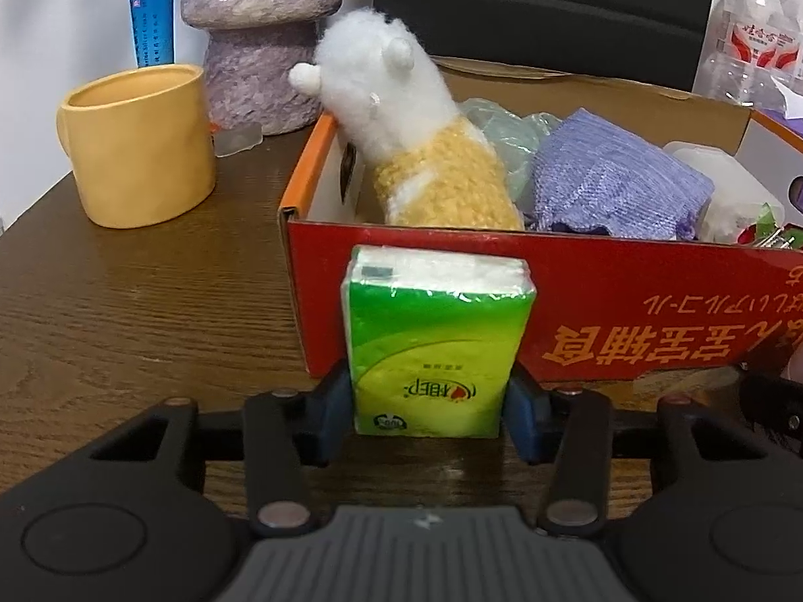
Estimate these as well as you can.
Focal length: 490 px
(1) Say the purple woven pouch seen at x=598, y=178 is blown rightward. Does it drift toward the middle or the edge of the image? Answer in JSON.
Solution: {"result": "the edge"}
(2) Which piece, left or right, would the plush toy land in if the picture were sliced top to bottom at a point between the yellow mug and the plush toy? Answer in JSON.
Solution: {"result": "right"}
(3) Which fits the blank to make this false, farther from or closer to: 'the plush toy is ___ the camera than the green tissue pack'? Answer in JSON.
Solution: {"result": "closer to"}
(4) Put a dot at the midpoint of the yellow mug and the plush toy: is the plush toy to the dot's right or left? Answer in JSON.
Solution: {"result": "right"}
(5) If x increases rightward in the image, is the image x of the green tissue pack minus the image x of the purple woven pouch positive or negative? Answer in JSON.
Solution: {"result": "negative"}
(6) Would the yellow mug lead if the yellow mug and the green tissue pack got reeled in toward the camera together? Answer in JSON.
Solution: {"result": "no"}
